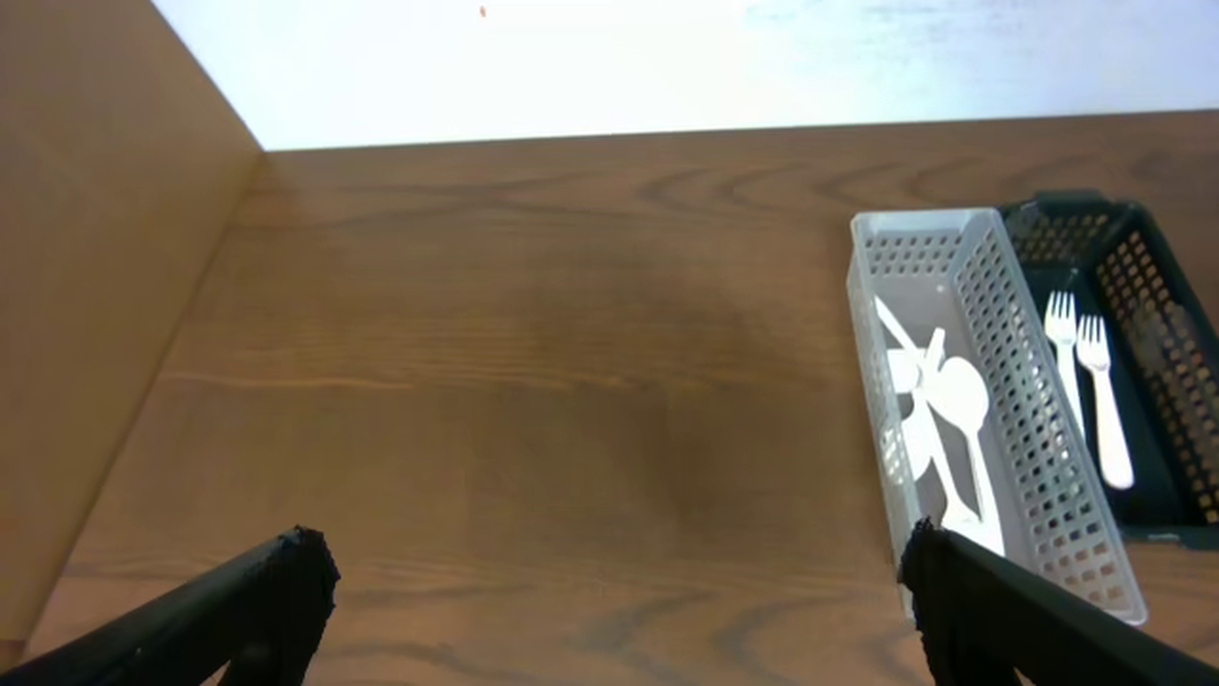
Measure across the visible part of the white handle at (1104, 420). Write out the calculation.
Physical size ≈ 9.7 cm
Edges: (1093, 375), (1121, 488)
Size in pixels = √((1121 − 1093)² + (488 − 375)²) = 116 px
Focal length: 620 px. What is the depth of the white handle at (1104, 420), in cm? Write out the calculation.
Depth = focal length × physical size ÷ size in pixels = 620 × 9.7 ÷ 116 = 51.8 cm
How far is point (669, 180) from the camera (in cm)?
72.3
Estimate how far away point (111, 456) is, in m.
0.609
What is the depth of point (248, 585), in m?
0.075
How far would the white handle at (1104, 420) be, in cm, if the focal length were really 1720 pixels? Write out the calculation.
Depth = focal length × physical size ÷ size in pixels = 1720 × 9.7 ÷ 116 = 143.8 cm
